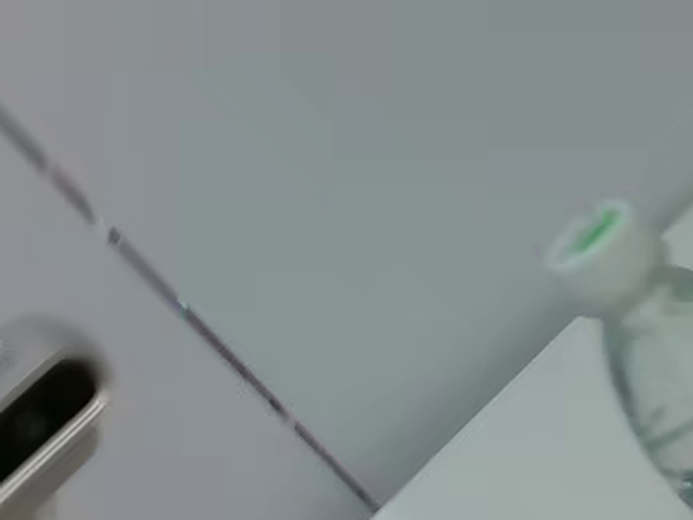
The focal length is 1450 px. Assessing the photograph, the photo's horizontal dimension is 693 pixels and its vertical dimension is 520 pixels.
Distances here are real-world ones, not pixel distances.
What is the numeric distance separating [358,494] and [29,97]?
0.981 feet

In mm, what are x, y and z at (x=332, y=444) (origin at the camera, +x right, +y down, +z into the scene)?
(-8, 109, 874)

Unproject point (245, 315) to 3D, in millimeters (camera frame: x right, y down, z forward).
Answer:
(-58, 32, 852)

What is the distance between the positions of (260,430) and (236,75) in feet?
0.68

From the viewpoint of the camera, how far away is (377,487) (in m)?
0.88

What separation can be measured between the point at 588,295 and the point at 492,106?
1.464 ft

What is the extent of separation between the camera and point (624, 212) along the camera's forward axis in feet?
1.36

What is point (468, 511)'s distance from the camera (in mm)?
769

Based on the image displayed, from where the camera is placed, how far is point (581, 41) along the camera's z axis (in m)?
0.85

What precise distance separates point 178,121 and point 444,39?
15.9cm

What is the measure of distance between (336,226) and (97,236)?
13.4 centimetres

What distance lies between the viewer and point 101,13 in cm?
80.6

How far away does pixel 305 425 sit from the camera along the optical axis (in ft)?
2.85

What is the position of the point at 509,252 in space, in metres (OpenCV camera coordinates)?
(0.098, -0.004, 0.871)

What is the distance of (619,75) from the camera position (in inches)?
33.80

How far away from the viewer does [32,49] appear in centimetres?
80.4

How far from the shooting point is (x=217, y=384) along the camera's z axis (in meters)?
0.86

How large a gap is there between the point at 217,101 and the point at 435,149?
129 millimetres
